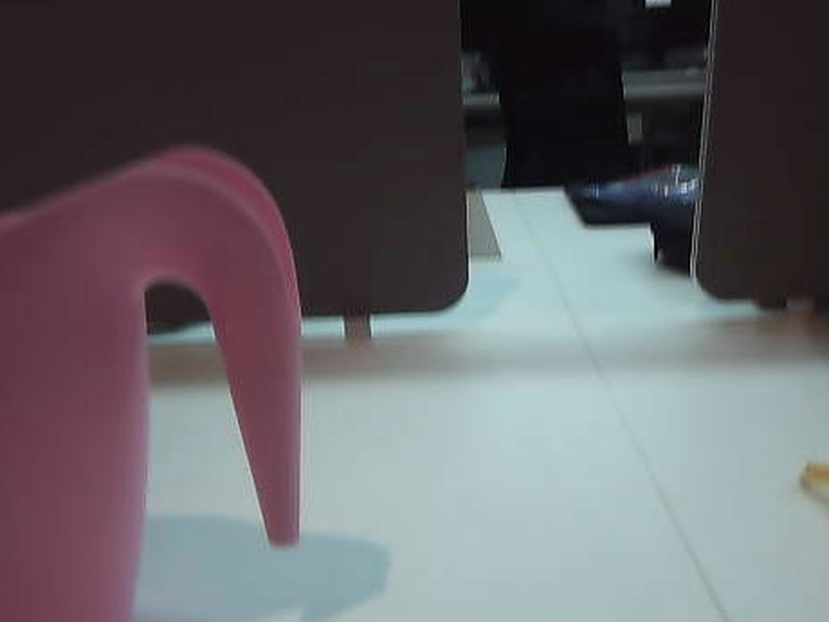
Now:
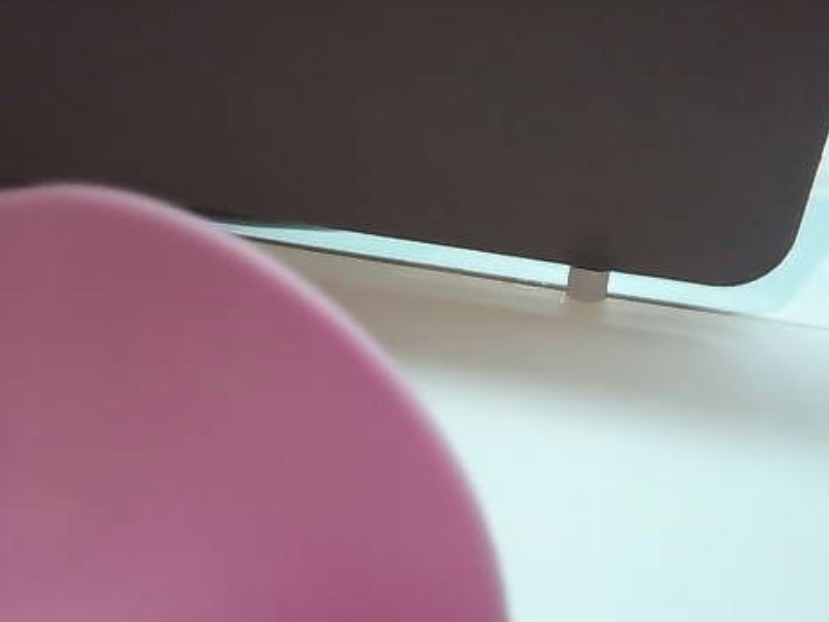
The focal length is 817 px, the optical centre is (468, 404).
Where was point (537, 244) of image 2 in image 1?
[320, 305]
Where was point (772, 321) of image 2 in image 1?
[473, 331]
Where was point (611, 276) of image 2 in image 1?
[372, 323]
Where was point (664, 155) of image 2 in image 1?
[382, 237]
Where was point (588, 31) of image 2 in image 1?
[323, 174]
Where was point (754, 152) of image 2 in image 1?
[431, 228]
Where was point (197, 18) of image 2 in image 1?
hidden
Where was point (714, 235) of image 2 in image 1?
[423, 280]
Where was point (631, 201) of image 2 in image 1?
[370, 267]
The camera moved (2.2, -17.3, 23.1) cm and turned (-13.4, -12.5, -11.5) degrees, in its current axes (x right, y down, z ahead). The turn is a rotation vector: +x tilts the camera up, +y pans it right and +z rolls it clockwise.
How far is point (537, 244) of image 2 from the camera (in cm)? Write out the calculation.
Match in image 1: (320, 305)
Lens distortion: small
Corrected for the turn = (320, 305) rotated by (13.4, 12.5, 11.5) degrees = (540, 94)
Shift in y = 94 − 244 = -150 px
Pixels from centre = 94 − 404 = -310 px
Depth = (focal length × move down − pixels from centre × move ahead) / shift = (817 × (-17.3) − (-310) × 23.1) / (-150) = (-14134.1 − (-7161)) / (-150) = -6973.1 / (-150) = 46.5 cm
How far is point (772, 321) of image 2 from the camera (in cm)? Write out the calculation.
Match in image 1: (473, 331)
Lens distortion: small
Corrected for the turn = (473, 331) rotated by (13.4, 12.5, 11.5) degrees = (695, 148)
Shift in y = 148 − 321 = -173 px
Pixels from centre = 148 − 404 = -256 px
Depth = (focal length × move down − pixels from centre × move ahead) / shift = (817 × (-17.3) − (-256) × 23.1) / (-173) = (-14134.1 − (-5913.6)) / (-173) = -8220.5 / (-173) = 47.5 cm
